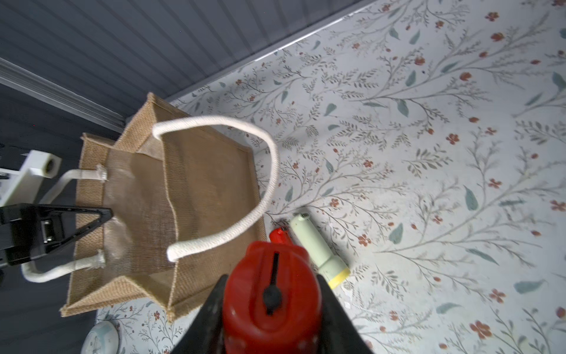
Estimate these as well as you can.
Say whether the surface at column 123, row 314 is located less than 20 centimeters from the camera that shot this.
No
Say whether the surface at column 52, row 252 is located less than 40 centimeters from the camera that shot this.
Yes
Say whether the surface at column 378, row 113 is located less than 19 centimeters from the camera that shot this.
No
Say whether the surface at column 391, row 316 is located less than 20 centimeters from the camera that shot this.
No
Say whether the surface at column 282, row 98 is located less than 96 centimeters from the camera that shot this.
Yes
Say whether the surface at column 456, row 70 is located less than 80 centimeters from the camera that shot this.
Yes
